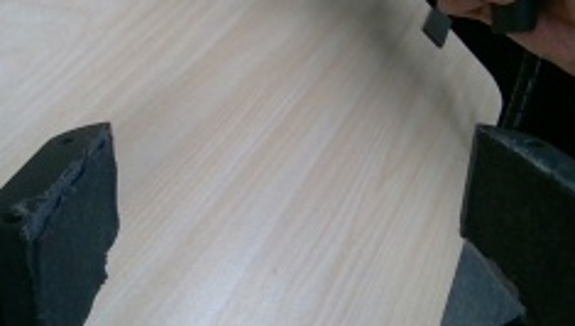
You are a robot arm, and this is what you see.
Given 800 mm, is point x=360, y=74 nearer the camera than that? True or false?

True

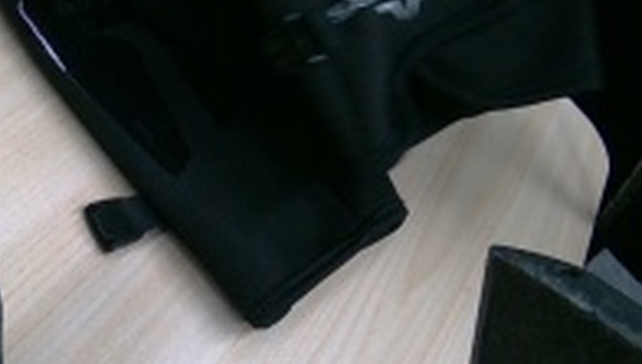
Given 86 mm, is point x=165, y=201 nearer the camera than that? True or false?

False

